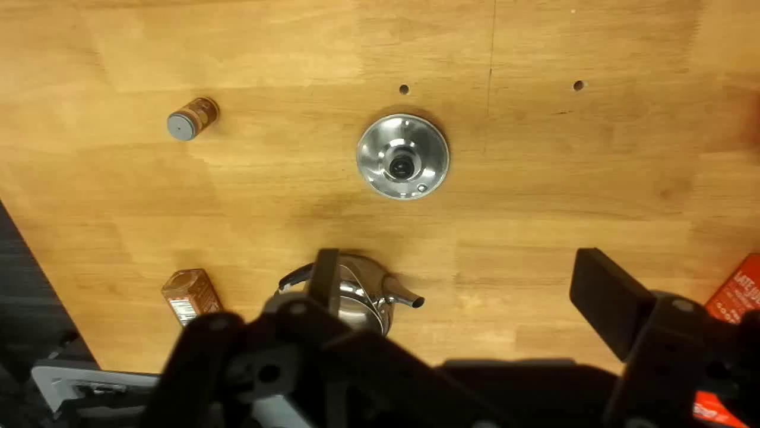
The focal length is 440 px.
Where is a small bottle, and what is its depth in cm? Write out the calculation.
Location: (191, 119)
Endpoints: (184, 105), (201, 131)
Apparent size = √((201 - 184)² + (131 - 105)²) = 31 px
Real size ≈ 3.0 cm
Distance from the camera = focal length × real size / apparent size = 440 × 3.0 / 31 = 42.6 cm
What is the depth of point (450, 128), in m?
0.43
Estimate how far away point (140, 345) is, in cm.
67.5
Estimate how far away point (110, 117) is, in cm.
47.4
